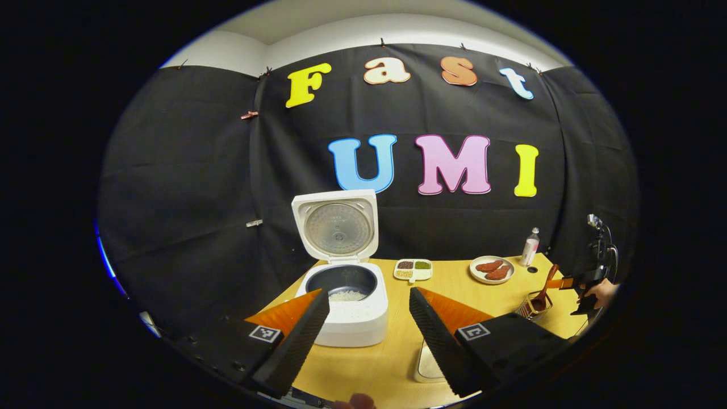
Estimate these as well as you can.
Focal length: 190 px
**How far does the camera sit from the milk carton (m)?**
milk carton not found

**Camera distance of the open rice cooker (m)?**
about 0.564 meters

